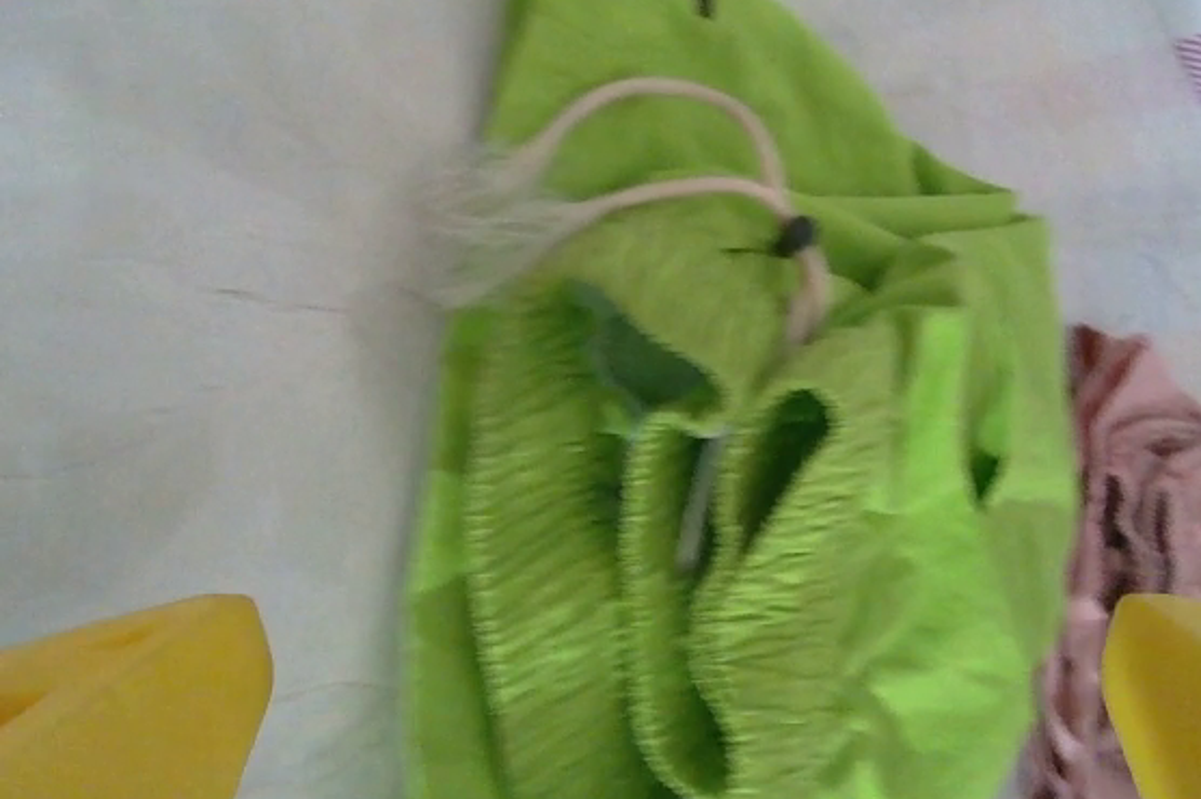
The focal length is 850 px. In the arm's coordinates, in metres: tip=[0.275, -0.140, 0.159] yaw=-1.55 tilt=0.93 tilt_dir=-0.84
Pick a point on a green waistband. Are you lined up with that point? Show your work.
Green waistband: pixel (713, 644)
Spot straight below the gripper: (238, 519)
Offset right in the image ≈ 0.097 m
Offset up in the image ≈ -0.035 m
Image right, in the arm's axes = (cos(yaw), sin(yaw)) = (cos(-1.55), sin(-1.55)) = (0.021, -1.000)
Image up, in the arm's axes = (-sin(yaw), cos(yaw)) = (1.000, 0.021)
Move = offset right × image right + offset up × image up = 0.097 × (0.021, -1.000) + (-0.035) × (1.000, 0.021) = (-0.033, -0.098) m
Target = tip + move = (0.275, -0.140) + (-0.033, -0.098) = (0.242, -0.238) m
Length of the move = √((-0.033)² + (-0.098)²) = 0.103 m
Lined up (within 0.02 m)? 0.103 ≥ 0.02, so no
